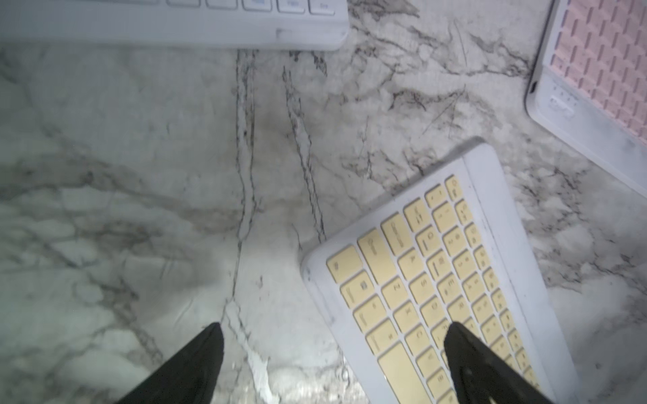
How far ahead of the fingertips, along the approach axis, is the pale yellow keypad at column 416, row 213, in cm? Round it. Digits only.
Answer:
7
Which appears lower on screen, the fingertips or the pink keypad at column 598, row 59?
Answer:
The fingertips.
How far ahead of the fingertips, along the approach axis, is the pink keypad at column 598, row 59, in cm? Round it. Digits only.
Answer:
15
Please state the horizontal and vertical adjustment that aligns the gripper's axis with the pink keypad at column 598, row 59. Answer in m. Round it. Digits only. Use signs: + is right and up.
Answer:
[0.22, 0.10]
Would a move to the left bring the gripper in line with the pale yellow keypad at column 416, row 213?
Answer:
No.
